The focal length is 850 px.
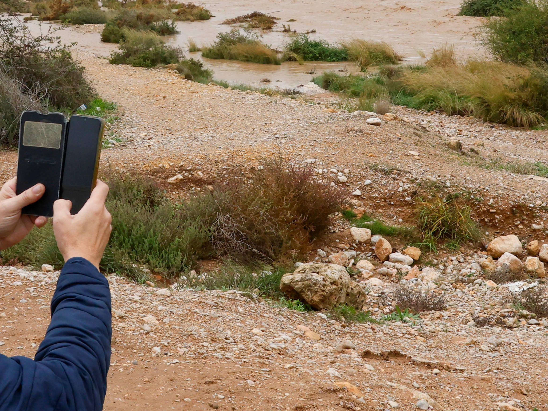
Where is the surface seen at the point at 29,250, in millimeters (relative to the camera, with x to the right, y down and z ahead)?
(-1822, 334, 6451)

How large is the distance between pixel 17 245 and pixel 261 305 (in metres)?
2.01

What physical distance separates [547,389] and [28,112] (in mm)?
3650

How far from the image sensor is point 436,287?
6.85 meters

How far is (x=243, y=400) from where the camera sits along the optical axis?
4.12 metres

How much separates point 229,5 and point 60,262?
3379 centimetres

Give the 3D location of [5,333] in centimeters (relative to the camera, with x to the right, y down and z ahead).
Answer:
(-145, 69, 467)

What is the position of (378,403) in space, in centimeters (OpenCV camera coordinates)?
(52, 99, 422)

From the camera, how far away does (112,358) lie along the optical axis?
4.64 m

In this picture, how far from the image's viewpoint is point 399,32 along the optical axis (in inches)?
1085

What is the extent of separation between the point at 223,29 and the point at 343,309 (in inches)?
955

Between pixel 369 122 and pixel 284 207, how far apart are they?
12.7 feet

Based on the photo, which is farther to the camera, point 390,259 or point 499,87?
point 499,87

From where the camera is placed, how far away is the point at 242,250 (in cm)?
706

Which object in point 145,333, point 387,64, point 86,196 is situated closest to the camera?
point 86,196

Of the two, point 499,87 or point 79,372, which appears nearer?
point 79,372

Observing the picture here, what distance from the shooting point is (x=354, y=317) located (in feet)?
19.1

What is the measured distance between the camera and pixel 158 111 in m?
13.0

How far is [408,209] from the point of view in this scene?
27.2 feet

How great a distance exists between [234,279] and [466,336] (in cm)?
179

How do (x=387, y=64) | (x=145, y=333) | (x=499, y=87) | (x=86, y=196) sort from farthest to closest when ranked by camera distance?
(x=387, y=64), (x=499, y=87), (x=145, y=333), (x=86, y=196)

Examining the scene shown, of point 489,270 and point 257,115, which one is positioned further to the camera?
point 257,115

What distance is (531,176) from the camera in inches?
374
